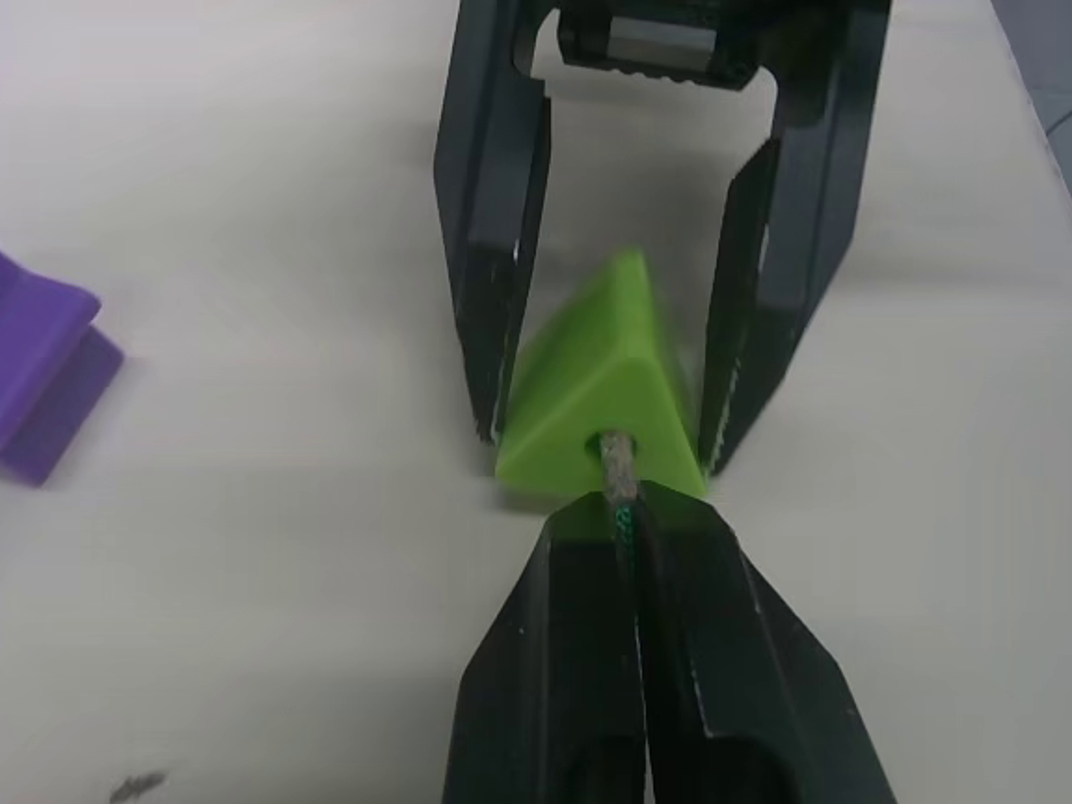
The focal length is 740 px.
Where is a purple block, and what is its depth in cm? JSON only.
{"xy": [38, 367], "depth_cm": 10.7}
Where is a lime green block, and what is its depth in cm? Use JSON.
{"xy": [600, 371], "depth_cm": 9.9}
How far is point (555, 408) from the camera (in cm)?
10.2
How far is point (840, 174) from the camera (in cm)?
10.1
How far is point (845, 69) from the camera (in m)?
0.101
